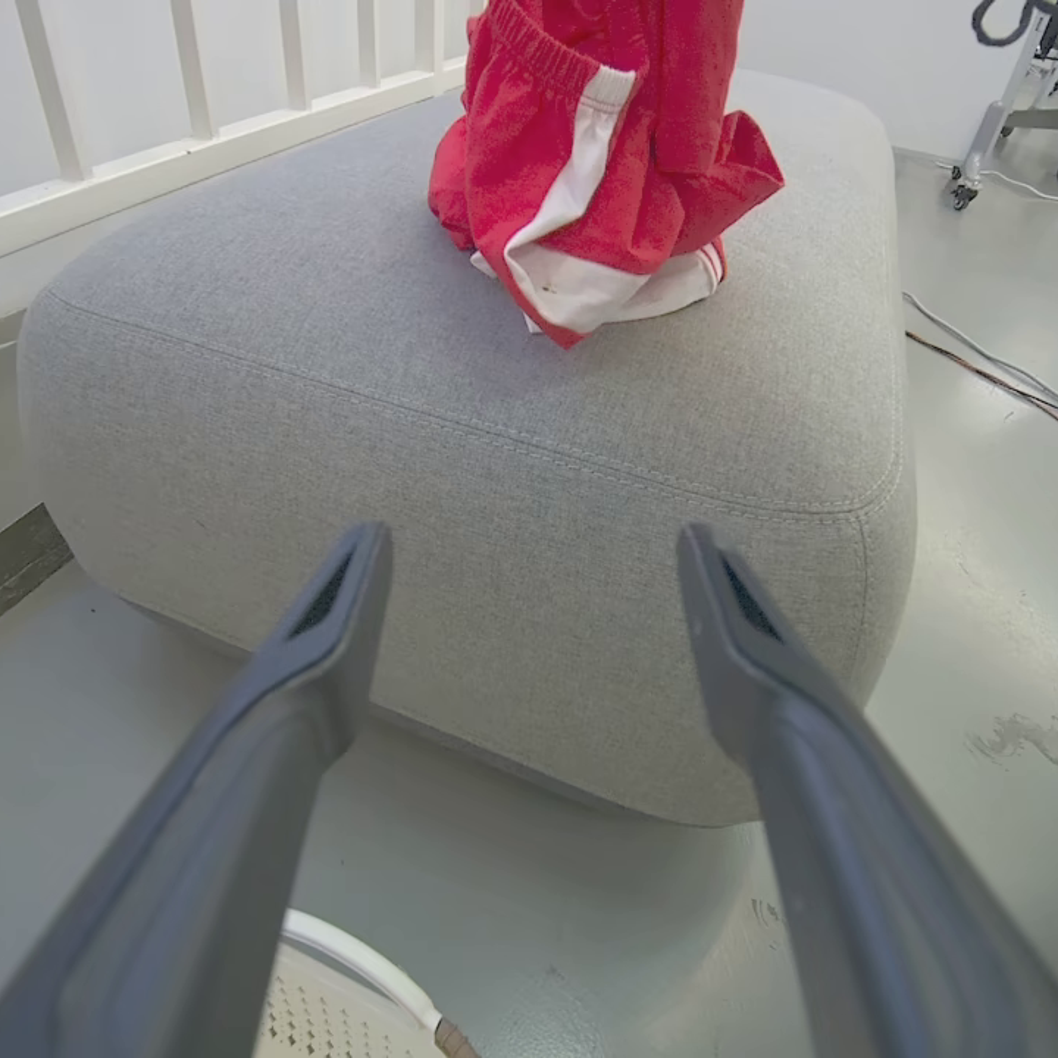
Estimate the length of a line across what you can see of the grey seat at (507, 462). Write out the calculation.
Actual size ≈ 51.8 cm
Edge pixels: (43, 496), (910, 433)
Size in the image = √((910 − 43)² + (496 − 433)²) = 869 px
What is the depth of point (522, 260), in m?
0.31
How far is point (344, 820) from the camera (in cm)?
50.3
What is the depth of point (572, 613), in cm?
34.5
